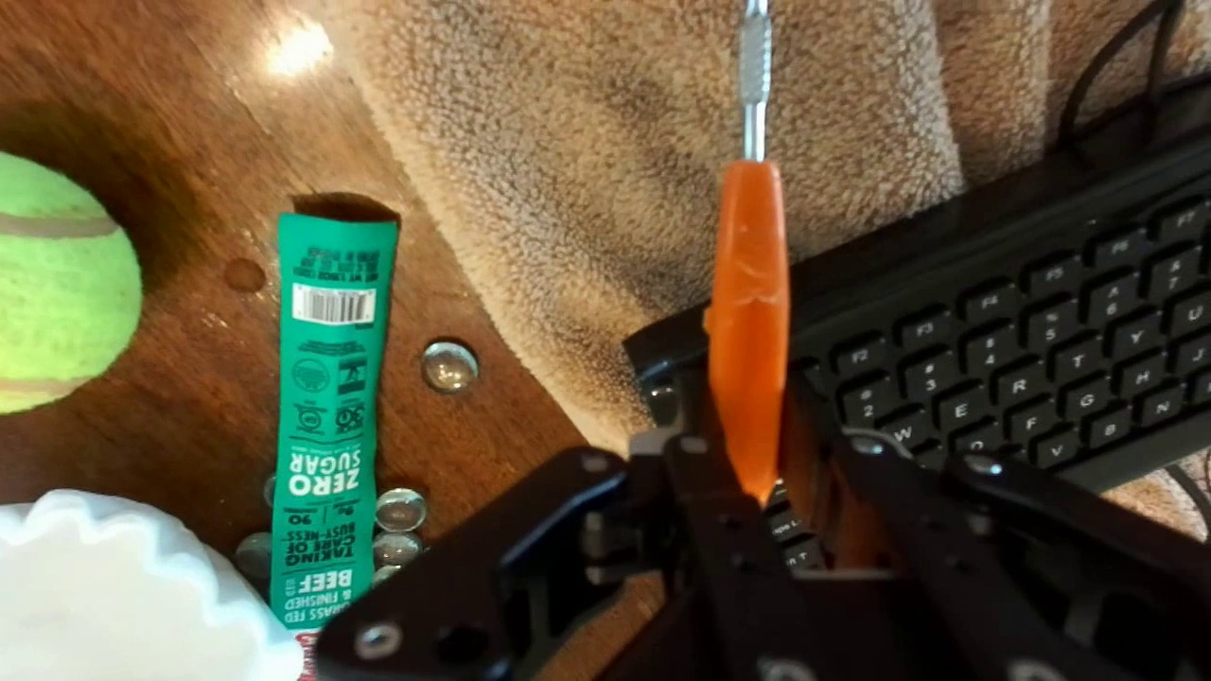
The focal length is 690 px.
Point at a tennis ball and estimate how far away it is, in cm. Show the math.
Location: (58, 284)
Opposite edges: (71, 181), (71, 391)
Size in pixels = 391 - 181 = 210 px
Physical size ≈ 5.0 cm
Distance = focal length * physical size / size in pixels = 690 * 5.0 / 210 = 16.4 cm
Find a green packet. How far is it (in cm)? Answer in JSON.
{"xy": [331, 407], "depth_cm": 21.2}
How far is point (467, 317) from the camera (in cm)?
22.2
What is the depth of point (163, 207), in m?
0.193
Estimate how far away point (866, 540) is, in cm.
10.7
